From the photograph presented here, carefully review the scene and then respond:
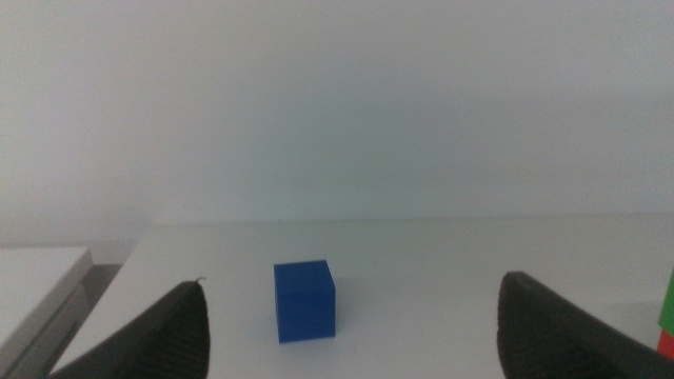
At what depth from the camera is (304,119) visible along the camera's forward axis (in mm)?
601

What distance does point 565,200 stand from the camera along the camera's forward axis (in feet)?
2.18

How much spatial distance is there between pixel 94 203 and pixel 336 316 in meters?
0.37

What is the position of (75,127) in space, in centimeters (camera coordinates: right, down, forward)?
(-32.1, -7.6, 58.9)

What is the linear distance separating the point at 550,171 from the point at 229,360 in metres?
0.48

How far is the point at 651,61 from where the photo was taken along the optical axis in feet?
1.95

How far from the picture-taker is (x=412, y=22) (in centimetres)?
56.4

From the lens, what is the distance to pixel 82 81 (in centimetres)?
56.9

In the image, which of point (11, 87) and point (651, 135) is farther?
point (651, 135)

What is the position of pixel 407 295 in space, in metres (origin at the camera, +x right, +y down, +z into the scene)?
(0.073, 0.109, 0.493)

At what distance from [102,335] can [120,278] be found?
97 mm

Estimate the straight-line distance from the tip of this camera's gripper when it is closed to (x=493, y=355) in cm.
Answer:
33.8

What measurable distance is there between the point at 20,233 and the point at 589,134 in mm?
764

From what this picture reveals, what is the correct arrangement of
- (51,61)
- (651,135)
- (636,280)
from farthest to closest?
(651,135)
(51,61)
(636,280)

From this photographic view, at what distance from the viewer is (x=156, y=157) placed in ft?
2.00

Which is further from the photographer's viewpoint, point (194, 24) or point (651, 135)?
point (651, 135)

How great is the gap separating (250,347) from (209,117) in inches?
11.77

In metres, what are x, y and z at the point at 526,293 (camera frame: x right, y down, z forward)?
(0.041, 0.022, 0.104)

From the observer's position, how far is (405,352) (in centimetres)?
41.4

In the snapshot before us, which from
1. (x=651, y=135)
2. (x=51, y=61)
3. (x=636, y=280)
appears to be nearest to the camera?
(x=636, y=280)

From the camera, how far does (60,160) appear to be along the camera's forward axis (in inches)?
23.77

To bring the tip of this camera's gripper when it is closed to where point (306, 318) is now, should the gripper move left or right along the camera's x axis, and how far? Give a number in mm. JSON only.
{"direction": "left", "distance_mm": 30}

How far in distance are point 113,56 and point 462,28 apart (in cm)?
41.2

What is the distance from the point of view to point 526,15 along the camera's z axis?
568 mm

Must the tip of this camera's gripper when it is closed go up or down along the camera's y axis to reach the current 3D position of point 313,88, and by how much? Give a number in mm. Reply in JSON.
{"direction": "up", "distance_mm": 155}

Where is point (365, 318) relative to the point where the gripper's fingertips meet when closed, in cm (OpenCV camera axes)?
(2.4, 9.2, 33.8)

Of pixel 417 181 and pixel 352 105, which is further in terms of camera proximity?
pixel 417 181
